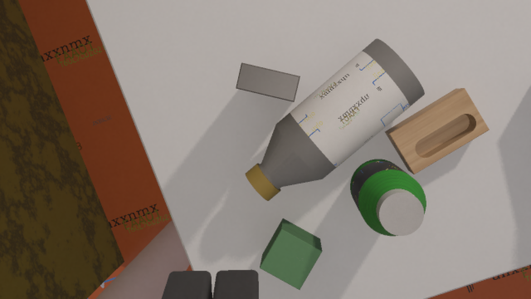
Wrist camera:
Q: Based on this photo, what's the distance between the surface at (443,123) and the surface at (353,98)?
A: 8.7 cm
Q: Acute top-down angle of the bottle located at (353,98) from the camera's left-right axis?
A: 41 degrees
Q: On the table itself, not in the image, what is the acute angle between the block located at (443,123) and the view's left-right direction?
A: 32 degrees
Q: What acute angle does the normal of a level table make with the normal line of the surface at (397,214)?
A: 0 degrees
